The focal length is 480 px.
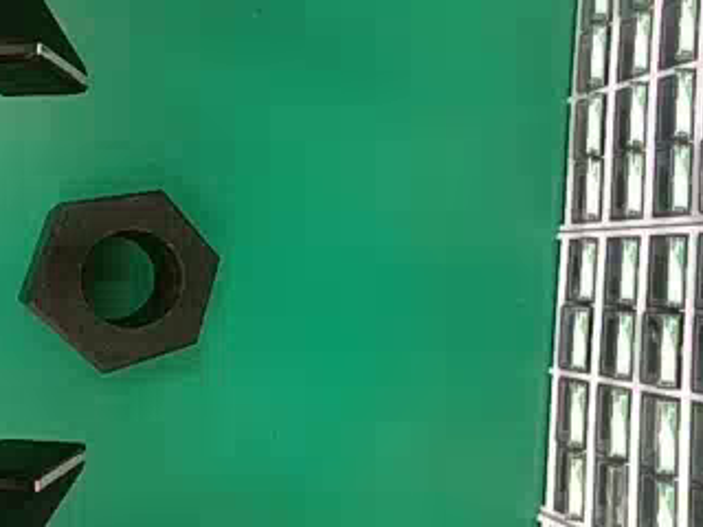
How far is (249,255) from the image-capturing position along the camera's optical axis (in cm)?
33.3

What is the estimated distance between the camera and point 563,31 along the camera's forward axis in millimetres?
601

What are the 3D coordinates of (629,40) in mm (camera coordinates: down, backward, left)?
(-253, -559, -313)

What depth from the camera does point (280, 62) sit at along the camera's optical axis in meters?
0.350

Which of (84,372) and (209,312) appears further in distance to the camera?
(209,312)

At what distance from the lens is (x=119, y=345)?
23.3 centimetres

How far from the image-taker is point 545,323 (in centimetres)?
57.1

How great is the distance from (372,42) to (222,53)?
143mm

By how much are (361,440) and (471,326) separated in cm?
16.7

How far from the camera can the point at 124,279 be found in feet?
0.903

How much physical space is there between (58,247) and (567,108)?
59.4cm

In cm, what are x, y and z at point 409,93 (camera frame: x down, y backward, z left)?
(-15.4, -43.5, -5.2)

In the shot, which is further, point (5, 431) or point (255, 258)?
point (255, 258)

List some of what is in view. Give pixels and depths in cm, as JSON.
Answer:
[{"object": "black nut", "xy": [58, 264], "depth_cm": 21.7}]

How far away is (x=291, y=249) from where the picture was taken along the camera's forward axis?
355 millimetres

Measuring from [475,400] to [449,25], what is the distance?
1.225 feet

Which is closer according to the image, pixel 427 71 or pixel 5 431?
pixel 5 431

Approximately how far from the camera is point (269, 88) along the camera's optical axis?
344 mm
